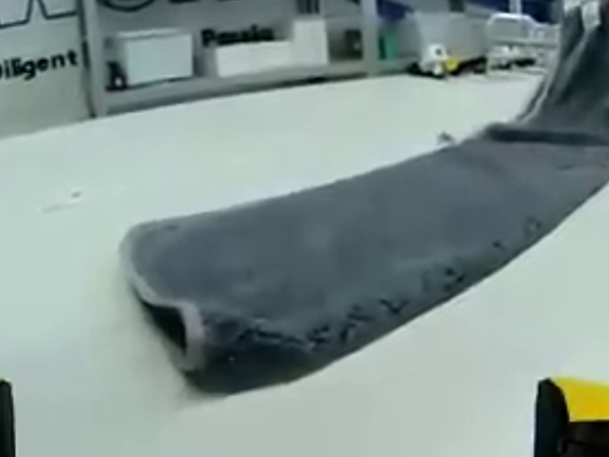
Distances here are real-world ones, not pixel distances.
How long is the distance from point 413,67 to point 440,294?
126.4 centimetres

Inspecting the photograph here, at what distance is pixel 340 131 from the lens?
2.129 feet

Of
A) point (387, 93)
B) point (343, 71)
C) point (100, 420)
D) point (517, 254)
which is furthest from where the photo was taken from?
point (343, 71)

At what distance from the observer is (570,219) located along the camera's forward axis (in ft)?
1.030

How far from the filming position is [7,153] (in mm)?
710

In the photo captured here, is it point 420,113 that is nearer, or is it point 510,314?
point 510,314

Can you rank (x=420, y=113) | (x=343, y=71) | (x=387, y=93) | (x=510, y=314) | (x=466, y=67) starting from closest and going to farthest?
(x=510, y=314)
(x=420, y=113)
(x=387, y=93)
(x=466, y=67)
(x=343, y=71)

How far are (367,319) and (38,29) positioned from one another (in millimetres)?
2670

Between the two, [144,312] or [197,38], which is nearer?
[144,312]

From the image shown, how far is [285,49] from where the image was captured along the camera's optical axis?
247.7 centimetres

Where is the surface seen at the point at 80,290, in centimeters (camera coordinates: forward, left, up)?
(26.6, 13.8, -4.1)

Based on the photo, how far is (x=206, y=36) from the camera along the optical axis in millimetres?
2642

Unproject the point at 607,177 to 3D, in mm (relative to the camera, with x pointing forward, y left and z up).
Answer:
(379, -292, 40)

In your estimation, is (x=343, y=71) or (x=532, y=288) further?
(x=343, y=71)

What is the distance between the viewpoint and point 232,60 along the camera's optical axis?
7.658 feet

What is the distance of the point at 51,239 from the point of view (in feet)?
1.116

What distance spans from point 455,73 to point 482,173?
3.261ft

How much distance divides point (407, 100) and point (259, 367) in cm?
77.5

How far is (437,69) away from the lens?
119.0 centimetres

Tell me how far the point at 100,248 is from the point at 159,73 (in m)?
2.156

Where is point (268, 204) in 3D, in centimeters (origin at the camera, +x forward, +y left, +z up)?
(35.8, 2.8, 1.9)

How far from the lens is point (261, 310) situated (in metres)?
0.219

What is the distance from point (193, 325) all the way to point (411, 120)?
582 mm
